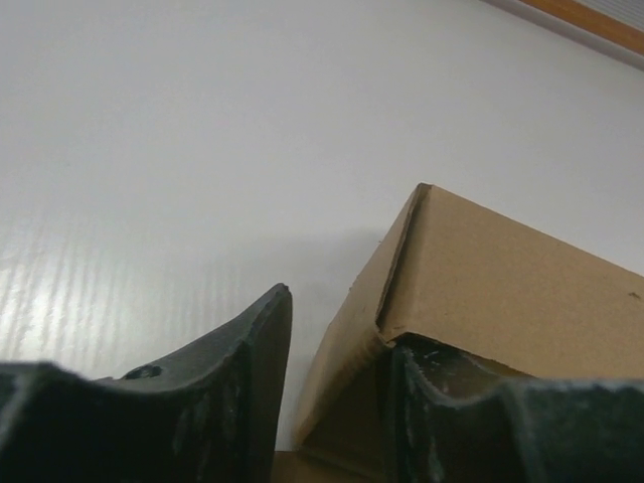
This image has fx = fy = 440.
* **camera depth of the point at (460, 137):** 11 in
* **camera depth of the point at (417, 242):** 4 in
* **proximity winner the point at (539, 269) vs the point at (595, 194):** the point at (539, 269)
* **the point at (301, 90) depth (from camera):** 10 in
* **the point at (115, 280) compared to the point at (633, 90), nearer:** the point at (115, 280)
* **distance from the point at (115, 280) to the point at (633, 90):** 17 in
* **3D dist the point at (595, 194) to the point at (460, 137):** 4 in
